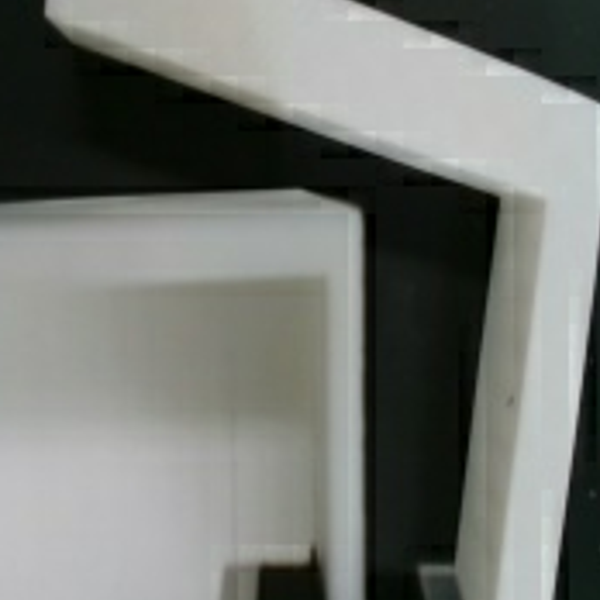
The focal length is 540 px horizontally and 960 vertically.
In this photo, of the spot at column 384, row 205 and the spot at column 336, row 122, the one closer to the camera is the spot at column 336, row 122.
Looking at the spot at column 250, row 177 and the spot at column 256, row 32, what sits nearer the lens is the spot at column 256, row 32.
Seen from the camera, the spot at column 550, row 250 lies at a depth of 17 centimetres.
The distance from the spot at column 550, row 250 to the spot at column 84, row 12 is 14 centimetres.
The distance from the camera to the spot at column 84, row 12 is 15 centimetres.
